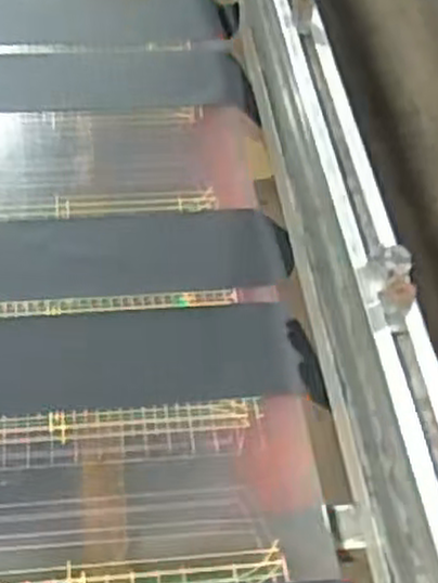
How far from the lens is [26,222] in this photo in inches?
32.24

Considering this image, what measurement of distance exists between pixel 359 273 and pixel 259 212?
143 millimetres

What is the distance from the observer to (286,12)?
3.481 feet

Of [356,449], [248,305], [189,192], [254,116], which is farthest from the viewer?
[254,116]

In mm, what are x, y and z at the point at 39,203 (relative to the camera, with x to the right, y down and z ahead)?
(-189, -92, 852)

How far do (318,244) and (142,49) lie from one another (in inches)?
14.44

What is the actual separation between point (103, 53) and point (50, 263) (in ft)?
1.180

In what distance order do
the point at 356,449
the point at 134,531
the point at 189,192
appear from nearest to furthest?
the point at 134,531, the point at 356,449, the point at 189,192

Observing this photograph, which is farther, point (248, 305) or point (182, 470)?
point (248, 305)

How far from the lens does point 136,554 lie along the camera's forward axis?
2.045 ft

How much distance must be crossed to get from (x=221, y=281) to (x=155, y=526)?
0.861ft

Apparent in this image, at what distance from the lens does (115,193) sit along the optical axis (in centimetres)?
85.8

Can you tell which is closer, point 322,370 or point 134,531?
point 134,531

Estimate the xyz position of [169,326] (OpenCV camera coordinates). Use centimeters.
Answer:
(-4.7, 3.4, 77.1)

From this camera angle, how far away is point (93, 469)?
662mm

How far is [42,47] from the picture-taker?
1003 millimetres

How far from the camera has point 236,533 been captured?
642 millimetres

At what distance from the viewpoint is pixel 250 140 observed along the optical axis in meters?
0.926

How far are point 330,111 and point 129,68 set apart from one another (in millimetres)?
263

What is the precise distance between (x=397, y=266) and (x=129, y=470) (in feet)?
1.025

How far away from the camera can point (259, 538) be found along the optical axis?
642mm

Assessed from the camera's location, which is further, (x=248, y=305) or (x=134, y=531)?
(x=248, y=305)

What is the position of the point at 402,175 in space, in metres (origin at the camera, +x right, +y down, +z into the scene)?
(0.430, -0.271, 1.967)
